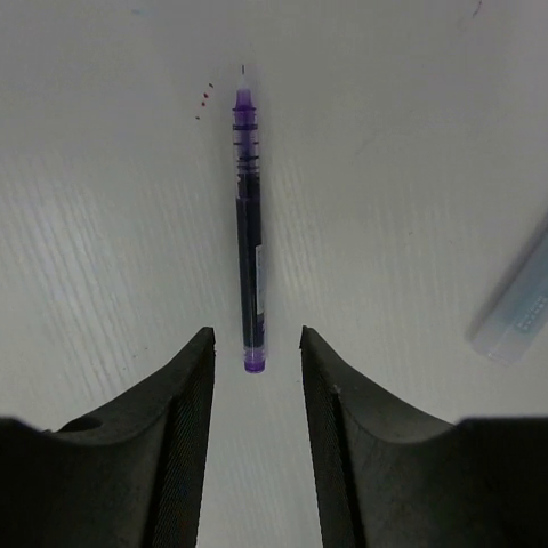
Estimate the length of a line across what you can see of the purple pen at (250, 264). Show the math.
Real size ≈ 12.5 cm
Opposite edges: (242, 66), (255, 372)
Apparent size = √((255 - 242)² + (372 - 66)²) = 306 px
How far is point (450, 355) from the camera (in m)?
0.216
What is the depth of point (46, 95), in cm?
15.7
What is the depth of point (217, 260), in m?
0.186
